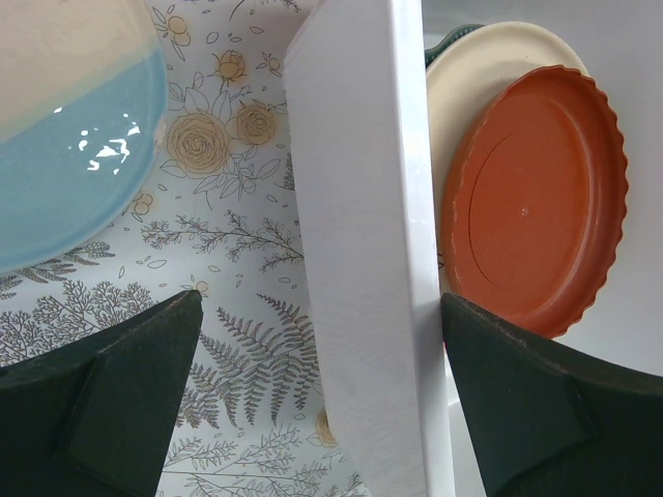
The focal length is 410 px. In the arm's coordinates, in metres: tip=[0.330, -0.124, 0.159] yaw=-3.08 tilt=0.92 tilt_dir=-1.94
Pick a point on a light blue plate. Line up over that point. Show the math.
Light blue plate: pixel (77, 161)
Where the gripper would land: (223, 265)
Gap right in the picture ≈ -0.083 m
Gap up in the picture ≈ 0.064 m
Picture right, in the arm's axes = (cos(yaw), sin(yaw)) = (cos(-3.08), sin(-3.08)) = (-0.998, -0.062)
Picture up, in the arm's axes = (-sin(yaw), cos(yaw)) = (0.062, -0.998)
Move = gap right * picture right + gap up * picture up = -0.083 * (-0.998, -0.062) + 0.064 * (0.062, -0.998) = (0.087, -0.059) m
Target = tip + move = (0.330, -0.124) + (0.087, -0.059) = (0.417, -0.183) m
Length of the move = sqrt(0.087^2 + (-0.059)^2) = 0.105 m
Lined up already (within 0.02 m)? 0.105 >= 0.02, so no
